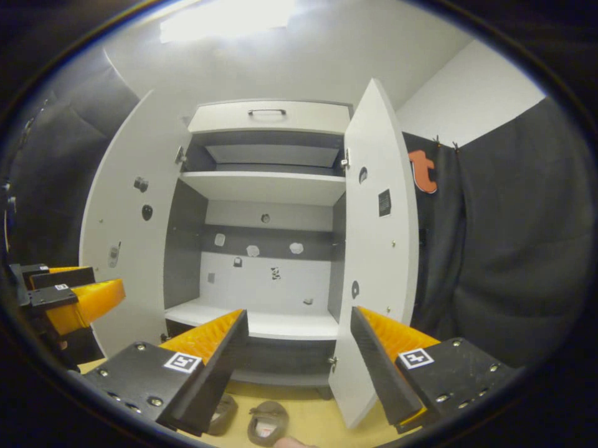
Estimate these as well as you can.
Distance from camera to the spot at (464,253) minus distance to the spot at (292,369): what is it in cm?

30.6

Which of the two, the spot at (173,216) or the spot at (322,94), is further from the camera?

spot at (322,94)

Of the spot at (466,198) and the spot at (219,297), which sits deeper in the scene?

spot at (466,198)

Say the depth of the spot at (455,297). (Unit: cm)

77.0

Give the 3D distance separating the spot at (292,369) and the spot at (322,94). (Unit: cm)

246.7

